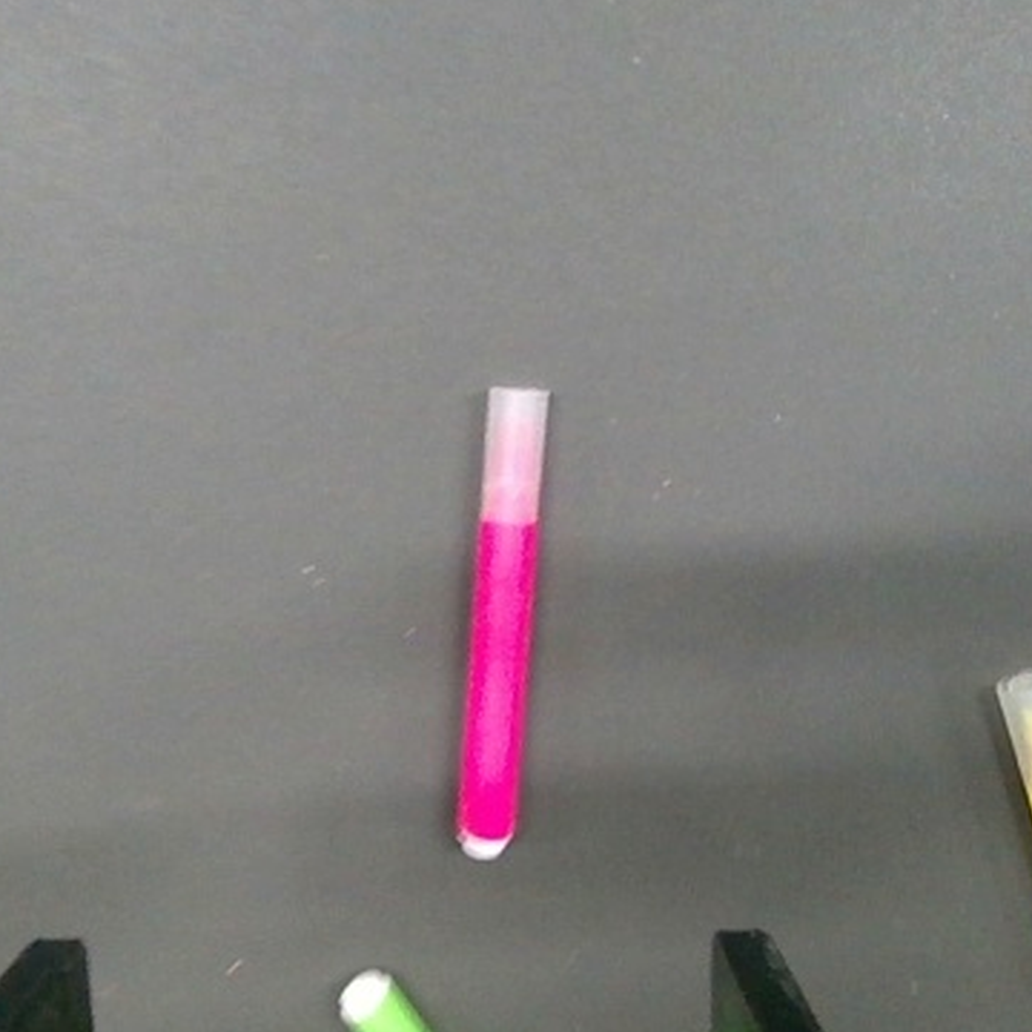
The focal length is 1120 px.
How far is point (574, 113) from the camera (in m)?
0.283
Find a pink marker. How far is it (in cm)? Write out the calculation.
Location: (514, 408)
Opposite edges: (483, 859), (519, 390)
Size in pixels = √((519 - 483)² + (859 - 390)²) = 470 px
True size ≈ 13.3 cm
Depth = focal length × true size / size in pixels = 1120 × 13.3 / 470 = 31.7 cm
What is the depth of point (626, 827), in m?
0.332
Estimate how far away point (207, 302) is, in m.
0.287
